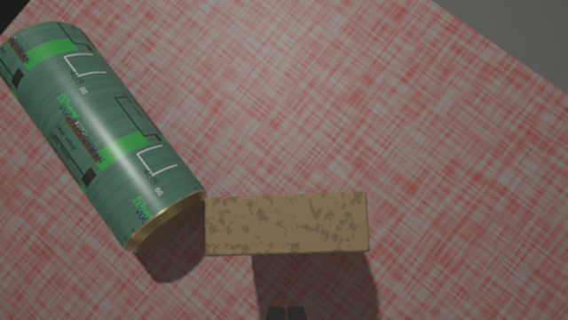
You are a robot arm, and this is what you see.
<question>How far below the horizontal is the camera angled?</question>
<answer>83 degrees</answer>
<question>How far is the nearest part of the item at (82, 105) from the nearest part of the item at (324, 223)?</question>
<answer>1.9 cm</answer>
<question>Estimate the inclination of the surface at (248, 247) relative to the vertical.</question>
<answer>90 degrees</answer>
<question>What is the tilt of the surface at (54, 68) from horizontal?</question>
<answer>18 degrees</answer>
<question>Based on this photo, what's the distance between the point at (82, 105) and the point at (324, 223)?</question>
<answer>14.0 cm</answer>
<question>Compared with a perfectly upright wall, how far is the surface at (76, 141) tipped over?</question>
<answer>81 degrees</answer>
